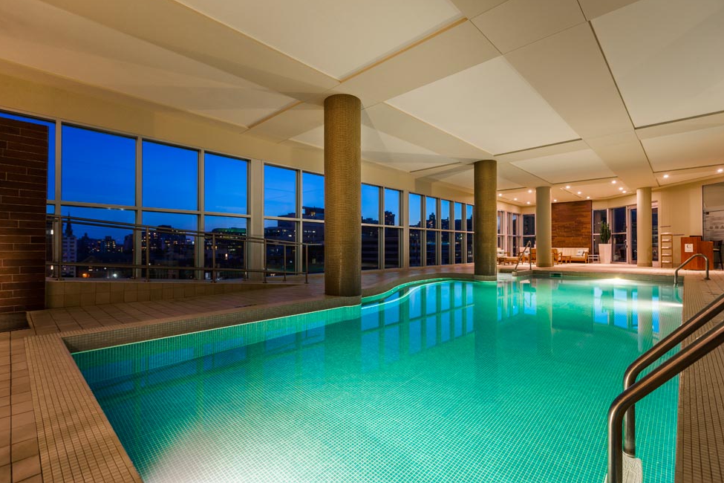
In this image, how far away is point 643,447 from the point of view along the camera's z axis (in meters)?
1.78

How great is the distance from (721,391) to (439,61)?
4.00 m

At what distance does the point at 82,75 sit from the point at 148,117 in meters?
1.31

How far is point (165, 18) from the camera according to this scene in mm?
3576

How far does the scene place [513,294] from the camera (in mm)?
7333

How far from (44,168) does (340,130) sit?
3873mm

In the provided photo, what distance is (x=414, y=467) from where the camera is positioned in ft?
5.54

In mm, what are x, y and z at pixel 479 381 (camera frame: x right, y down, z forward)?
(947, 1129, 2726)

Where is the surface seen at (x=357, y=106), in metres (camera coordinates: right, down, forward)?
(-0.07, -2.13, 5.43)

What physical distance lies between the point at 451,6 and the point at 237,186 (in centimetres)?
571

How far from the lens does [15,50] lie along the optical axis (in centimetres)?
428

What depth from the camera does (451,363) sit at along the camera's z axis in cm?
315

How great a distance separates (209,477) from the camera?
1.61m

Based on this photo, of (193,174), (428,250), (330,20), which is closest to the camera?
(330,20)

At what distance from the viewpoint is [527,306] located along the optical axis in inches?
235

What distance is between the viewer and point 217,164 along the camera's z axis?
7.57 meters

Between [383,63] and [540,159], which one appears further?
[540,159]

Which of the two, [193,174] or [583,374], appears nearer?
[583,374]

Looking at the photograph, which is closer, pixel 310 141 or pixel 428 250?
pixel 310 141

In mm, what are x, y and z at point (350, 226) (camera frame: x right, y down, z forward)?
(-183, -235, 5364)

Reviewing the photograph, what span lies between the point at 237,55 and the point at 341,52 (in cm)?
128

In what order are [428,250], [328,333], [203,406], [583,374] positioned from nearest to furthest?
[203,406] → [583,374] → [328,333] → [428,250]

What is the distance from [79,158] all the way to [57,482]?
618 centimetres
